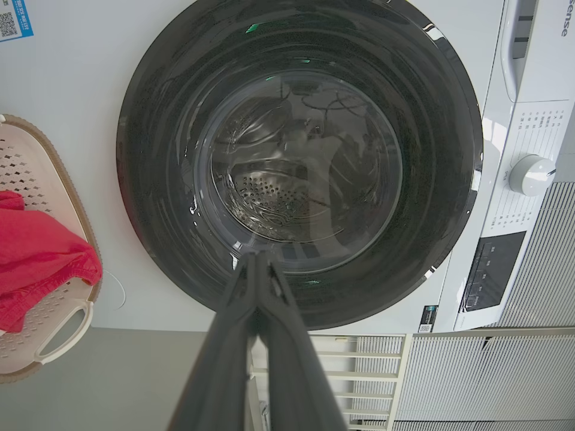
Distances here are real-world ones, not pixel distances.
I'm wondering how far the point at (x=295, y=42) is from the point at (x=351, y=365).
about 141.8cm
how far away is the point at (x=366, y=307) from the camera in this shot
about 43.7cm
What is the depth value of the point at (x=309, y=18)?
about 28.7cm
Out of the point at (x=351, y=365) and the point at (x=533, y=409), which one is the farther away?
the point at (x=533, y=409)
